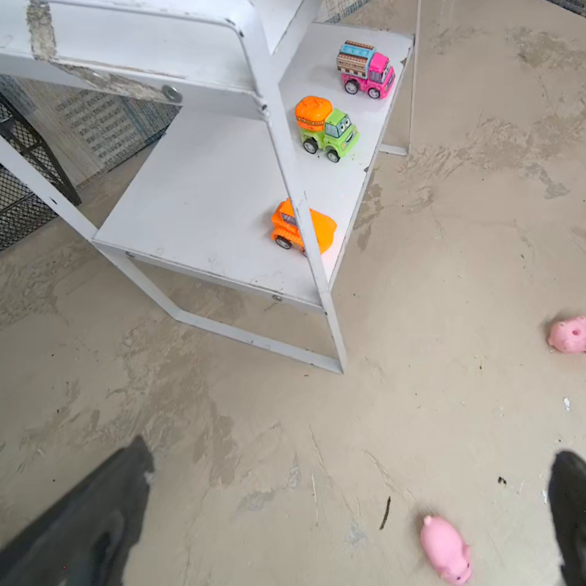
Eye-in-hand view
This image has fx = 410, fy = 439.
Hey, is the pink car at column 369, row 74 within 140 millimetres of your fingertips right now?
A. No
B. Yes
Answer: A
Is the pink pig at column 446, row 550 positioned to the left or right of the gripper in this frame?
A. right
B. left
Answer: A
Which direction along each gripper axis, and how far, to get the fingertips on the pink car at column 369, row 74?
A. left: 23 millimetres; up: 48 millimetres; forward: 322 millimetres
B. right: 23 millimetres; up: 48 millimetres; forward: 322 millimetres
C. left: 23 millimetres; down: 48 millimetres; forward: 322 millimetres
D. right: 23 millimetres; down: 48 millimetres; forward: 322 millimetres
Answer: B
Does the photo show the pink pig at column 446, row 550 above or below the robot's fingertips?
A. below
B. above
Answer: A
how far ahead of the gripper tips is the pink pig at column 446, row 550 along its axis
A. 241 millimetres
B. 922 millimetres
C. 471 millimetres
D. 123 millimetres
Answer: D
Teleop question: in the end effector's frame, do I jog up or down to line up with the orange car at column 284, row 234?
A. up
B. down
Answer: B
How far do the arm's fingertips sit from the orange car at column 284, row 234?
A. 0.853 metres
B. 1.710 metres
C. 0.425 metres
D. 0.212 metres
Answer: D
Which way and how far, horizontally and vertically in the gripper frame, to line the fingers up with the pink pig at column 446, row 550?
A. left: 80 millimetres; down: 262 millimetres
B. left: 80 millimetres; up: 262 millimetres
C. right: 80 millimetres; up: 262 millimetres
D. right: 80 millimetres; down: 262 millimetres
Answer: D
